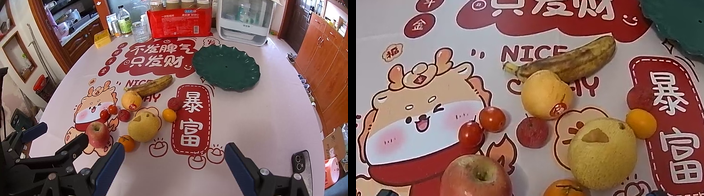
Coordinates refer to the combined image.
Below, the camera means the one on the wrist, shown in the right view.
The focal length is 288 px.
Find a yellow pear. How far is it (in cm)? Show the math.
Position in the image: (602, 154)
Edge pixels: (578, 182), (628, 125)
Apparent size = √((628 − 578)² + (182 − 125)²) = 76 px
True size ≈ 7.0 cm
Depth = focal length × true size ÷ apparent size = 288 × 7.0 ÷ 76 = 26.5 cm
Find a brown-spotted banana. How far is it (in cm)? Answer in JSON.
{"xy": [569, 64], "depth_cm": 33.5}
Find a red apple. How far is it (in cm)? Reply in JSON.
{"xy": [476, 190], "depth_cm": 23.6}
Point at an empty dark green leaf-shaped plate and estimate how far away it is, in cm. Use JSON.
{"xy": [700, 22], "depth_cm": 40.8}
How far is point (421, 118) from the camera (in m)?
0.344
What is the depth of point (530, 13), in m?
0.442
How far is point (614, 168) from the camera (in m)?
0.244
